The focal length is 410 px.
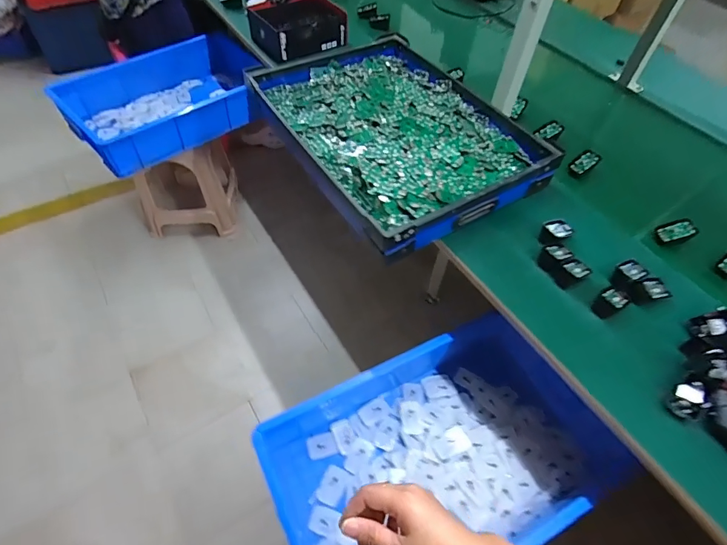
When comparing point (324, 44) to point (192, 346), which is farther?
point (192, 346)

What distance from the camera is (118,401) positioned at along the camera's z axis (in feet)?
4.430

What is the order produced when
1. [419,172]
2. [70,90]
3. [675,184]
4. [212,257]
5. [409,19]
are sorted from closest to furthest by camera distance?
[419,172] → [675,184] → [70,90] → [212,257] → [409,19]

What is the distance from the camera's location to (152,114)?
1.525 meters

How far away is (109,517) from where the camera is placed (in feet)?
3.827

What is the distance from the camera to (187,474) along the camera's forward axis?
1229mm

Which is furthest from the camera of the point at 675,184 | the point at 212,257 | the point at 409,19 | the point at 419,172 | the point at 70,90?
the point at 409,19

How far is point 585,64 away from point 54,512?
2117 millimetres

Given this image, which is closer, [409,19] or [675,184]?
[675,184]

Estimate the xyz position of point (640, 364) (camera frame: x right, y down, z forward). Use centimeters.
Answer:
(45.7, 15.2, 68.4)

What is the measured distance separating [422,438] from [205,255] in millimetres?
1198

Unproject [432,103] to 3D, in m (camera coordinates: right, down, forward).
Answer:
(0.167, -0.406, 0.996)

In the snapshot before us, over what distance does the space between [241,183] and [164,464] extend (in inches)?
59.75

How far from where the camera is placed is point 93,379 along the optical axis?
54.45 inches

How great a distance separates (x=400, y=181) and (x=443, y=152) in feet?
0.446

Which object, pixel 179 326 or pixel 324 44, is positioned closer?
pixel 324 44

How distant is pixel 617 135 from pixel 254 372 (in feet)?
4.548

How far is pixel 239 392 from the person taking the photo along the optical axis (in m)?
1.383

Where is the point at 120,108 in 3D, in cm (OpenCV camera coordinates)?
(-89.3, -60.6, 152.4)

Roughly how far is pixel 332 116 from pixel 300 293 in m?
0.806

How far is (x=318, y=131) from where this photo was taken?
0.936 m

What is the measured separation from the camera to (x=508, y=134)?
961mm

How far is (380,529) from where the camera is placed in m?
0.365
